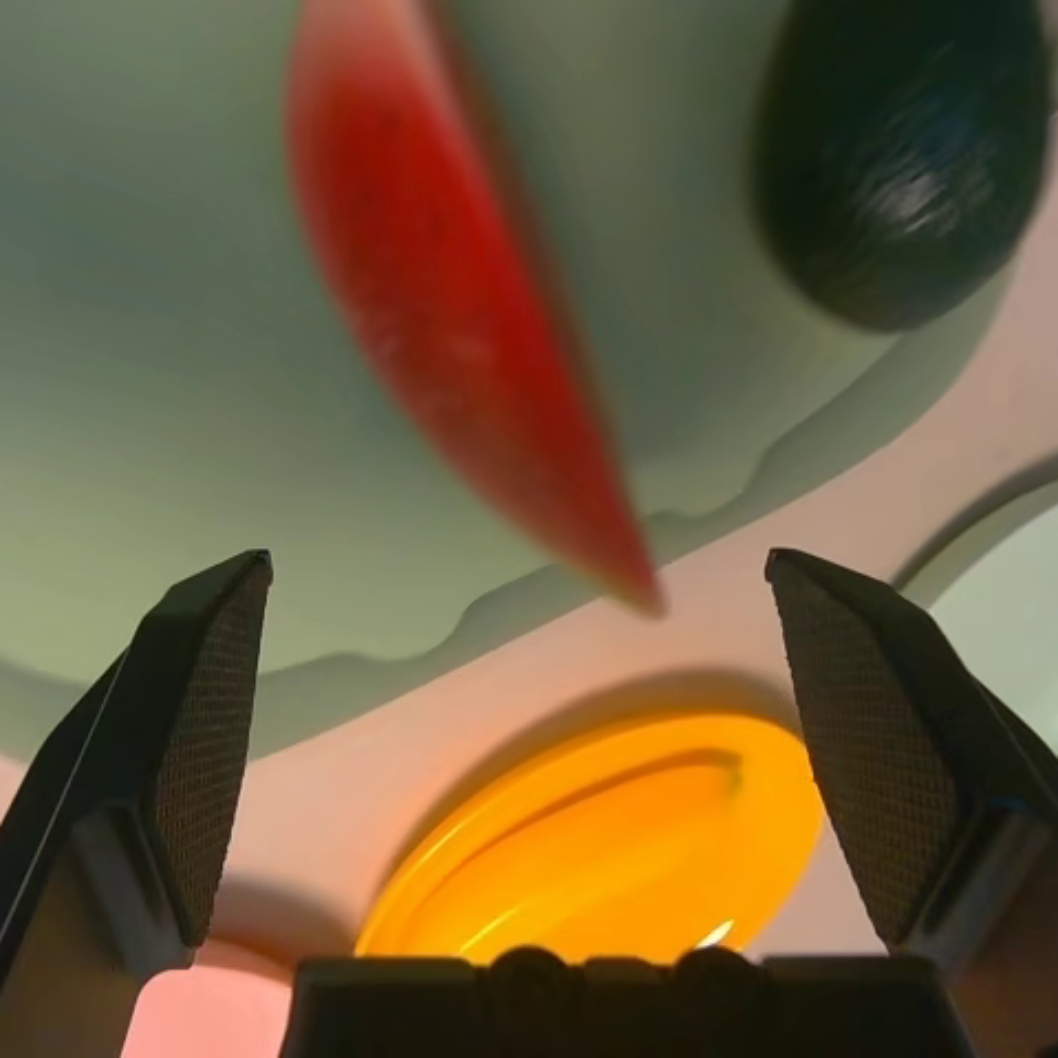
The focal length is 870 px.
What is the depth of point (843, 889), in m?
0.364
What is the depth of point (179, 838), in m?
0.087
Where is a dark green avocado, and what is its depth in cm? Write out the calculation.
Position in the image: (904, 109)
Edges: (754, 166), (1045, 166)
Apparent size = 1045 - 754 = 291 px
Actual size ~ 6.4 cm
Depth = focal length * actual size / apparent size = 870 * 6.4 / 291 = 19.1 cm
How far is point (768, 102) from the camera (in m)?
0.184
